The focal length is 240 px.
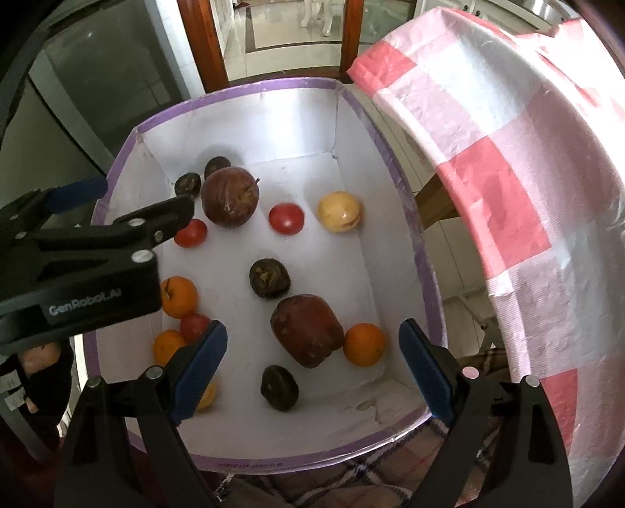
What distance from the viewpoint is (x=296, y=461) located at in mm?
99

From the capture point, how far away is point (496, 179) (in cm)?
7.8

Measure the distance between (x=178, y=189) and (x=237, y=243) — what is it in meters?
0.113

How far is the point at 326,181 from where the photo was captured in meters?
0.291

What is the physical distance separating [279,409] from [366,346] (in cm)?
10.4

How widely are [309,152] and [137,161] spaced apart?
221 millimetres

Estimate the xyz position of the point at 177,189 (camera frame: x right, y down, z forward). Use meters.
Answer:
(-0.175, -0.090, 0.265)

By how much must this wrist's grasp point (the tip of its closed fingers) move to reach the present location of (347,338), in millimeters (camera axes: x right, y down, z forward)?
(29, 34, 75)

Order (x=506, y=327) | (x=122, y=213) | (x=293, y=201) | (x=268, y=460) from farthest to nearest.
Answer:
1. (x=293, y=201)
2. (x=122, y=213)
3. (x=268, y=460)
4. (x=506, y=327)

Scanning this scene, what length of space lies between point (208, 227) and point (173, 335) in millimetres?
133

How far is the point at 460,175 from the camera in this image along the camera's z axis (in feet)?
0.292

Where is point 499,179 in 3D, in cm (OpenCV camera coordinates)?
(8.1, -3.5, 7.7)

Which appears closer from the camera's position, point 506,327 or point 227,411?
point 506,327

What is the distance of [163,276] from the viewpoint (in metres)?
0.248

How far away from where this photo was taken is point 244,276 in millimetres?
250

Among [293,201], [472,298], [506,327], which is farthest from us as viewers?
[472,298]

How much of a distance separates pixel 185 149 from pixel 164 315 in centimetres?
20.4

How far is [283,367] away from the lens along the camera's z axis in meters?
0.209

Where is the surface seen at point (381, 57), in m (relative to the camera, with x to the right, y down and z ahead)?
(0.041, -0.124, 0.104)

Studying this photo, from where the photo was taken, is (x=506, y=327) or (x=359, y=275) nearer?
(x=506, y=327)

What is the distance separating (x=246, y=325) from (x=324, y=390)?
0.339 ft

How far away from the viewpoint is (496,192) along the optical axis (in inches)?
3.12

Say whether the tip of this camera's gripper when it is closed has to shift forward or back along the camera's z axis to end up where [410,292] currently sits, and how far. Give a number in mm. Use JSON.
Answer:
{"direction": "forward", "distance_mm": 29}

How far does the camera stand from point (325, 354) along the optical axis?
0.608ft

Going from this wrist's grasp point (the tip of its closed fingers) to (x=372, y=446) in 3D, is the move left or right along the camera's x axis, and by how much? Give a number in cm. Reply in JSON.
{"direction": "right", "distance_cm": 3.0}

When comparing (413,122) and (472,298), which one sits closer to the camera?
(413,122)

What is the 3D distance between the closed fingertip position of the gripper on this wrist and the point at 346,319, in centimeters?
11.5
